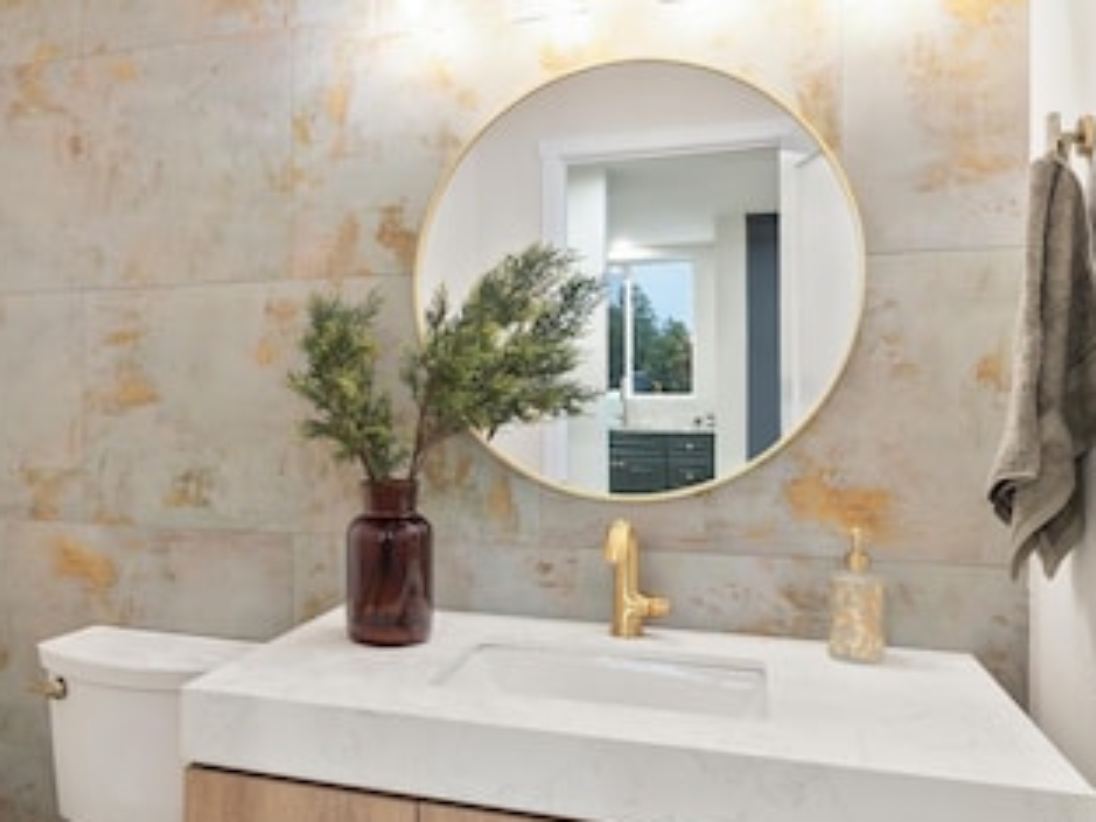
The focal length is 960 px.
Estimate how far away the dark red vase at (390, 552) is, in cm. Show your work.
Edge pixels: (390, 477), (389, 647)
Actual size ≈ 29.5 cm
Size in the image = √((390 - 389)² + (647 - 477)²) = 170 px
Depth = focal length · actual size / size in the image = 960 · 29.5 / 170 = 166.6 cm
